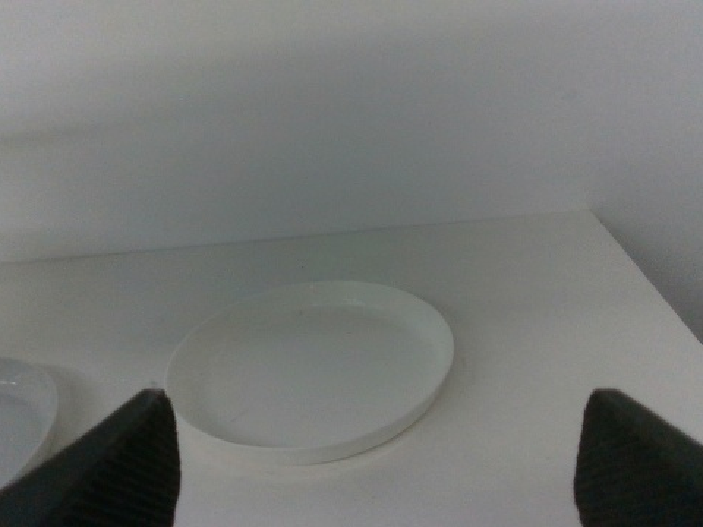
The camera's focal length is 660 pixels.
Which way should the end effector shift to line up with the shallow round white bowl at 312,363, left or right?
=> Left
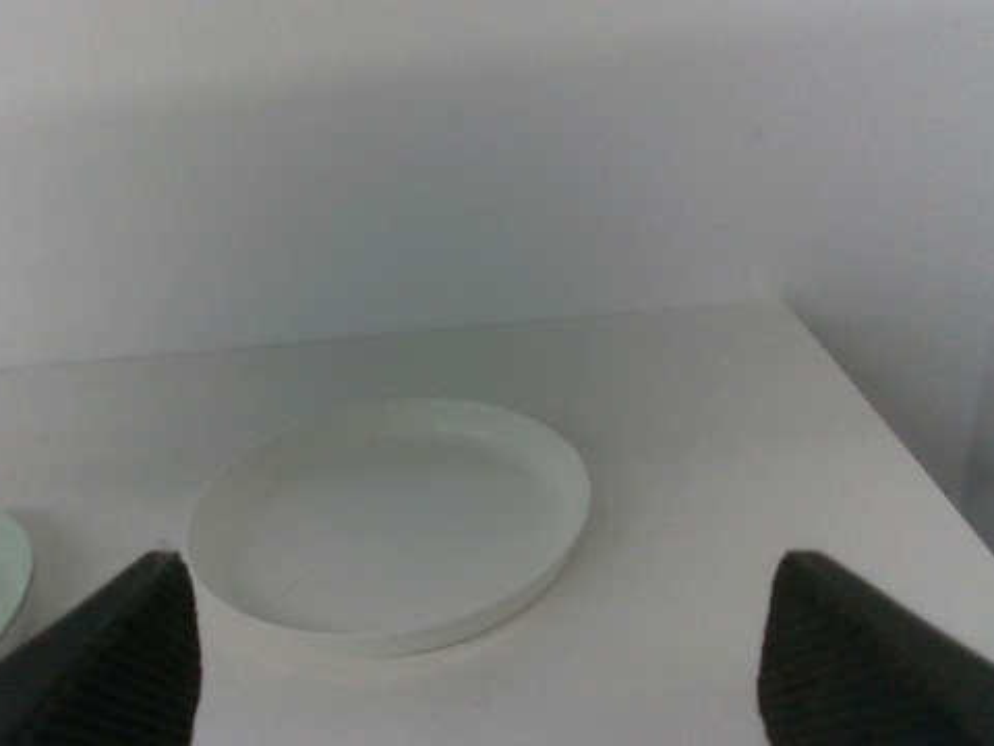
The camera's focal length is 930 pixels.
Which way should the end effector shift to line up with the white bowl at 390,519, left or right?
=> Left
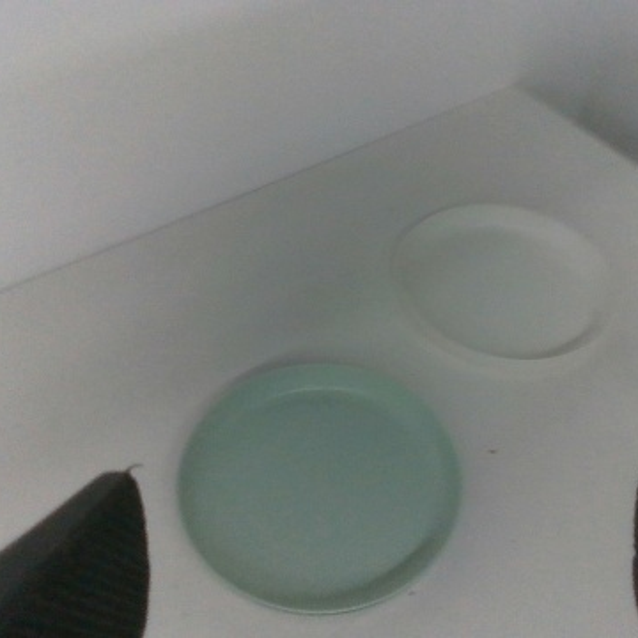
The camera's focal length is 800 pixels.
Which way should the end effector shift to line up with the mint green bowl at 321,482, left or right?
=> Left
